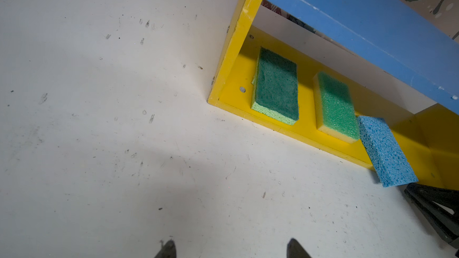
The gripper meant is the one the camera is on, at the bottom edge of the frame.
lateral and vertical TCP move to the green sponge @ (275, 80) - right: 6.7 cm, up: 4.9 cm
jaw tips to the green sponge @ (275, 80) forward along the approach axis - 21.8 cm
the blue sponge @ (391, 165) side-to-side offset from the gripper axis - right: 26.7 cm
the blue sponge @ (391, 165) along-axis distance ahead of gripper - 18.8 cm
